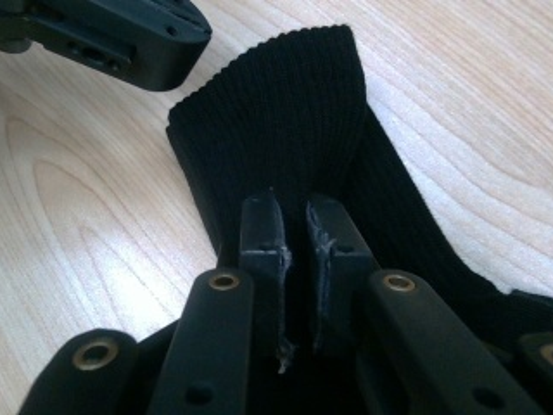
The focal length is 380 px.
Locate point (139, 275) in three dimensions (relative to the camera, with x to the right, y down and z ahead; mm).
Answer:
(-51, 25, 135)

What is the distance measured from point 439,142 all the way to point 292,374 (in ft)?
0.324

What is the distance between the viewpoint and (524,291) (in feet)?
0.374

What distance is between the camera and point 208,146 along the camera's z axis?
0.125 metres

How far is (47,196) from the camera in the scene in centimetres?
14.8

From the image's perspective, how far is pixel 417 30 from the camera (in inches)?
6.08

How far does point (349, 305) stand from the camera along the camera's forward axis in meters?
0.080

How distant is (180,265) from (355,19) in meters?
0.122

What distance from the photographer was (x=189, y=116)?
0.433ft

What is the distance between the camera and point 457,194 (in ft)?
0.440

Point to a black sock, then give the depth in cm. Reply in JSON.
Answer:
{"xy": [301, 111], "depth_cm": 11.6}

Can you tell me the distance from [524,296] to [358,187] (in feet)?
0.171

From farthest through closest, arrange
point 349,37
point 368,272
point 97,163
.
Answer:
point 97,163
point 349,37
point 368,272

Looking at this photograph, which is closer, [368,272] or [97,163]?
[368,272]

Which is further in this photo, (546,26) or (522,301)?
(546,26)

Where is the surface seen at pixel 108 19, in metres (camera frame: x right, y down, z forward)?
(-0.041, -0.046, 0.088)

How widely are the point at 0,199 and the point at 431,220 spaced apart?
0.165 meters

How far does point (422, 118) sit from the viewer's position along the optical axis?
14.3 centimetres
